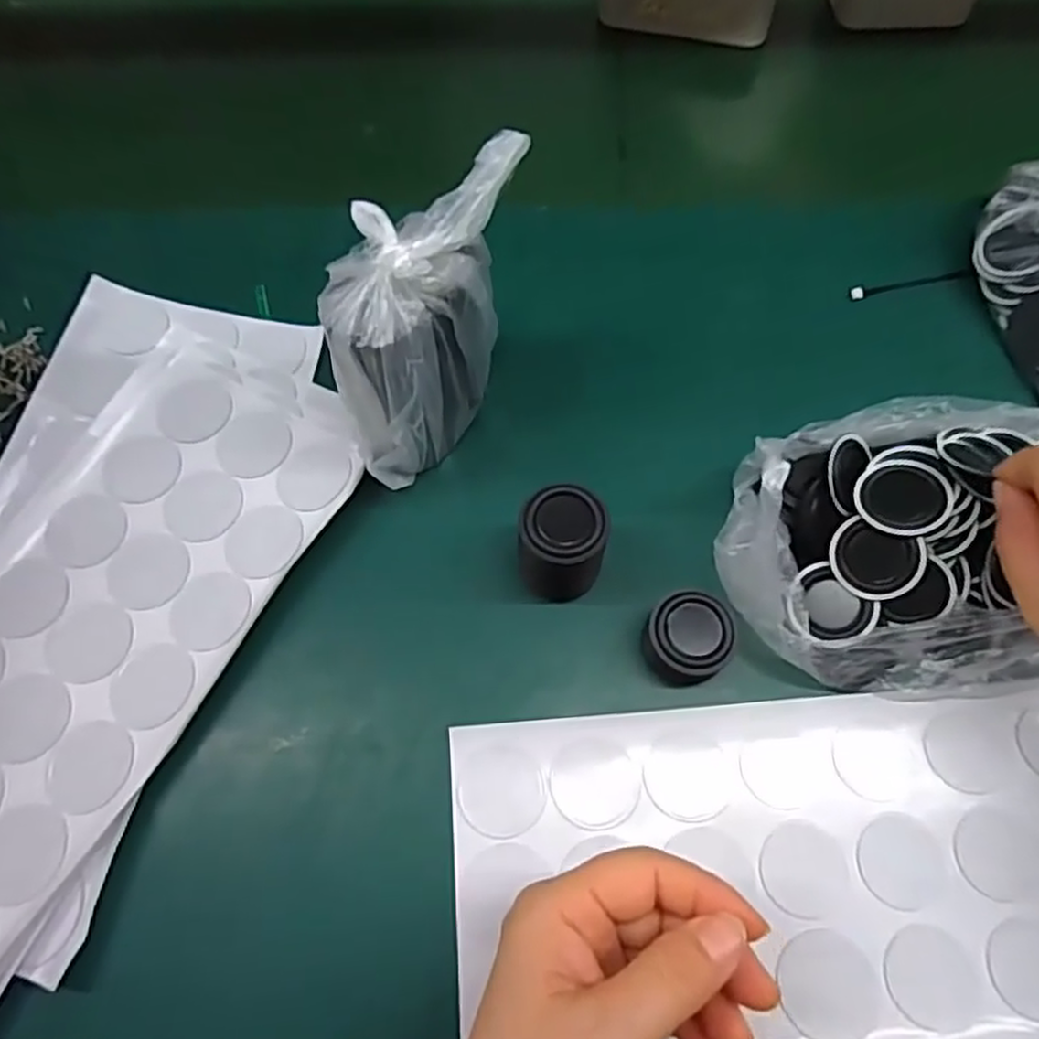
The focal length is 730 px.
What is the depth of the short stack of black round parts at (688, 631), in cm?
33.8
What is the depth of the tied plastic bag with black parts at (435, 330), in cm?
34.2
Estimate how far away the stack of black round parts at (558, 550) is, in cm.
34.1
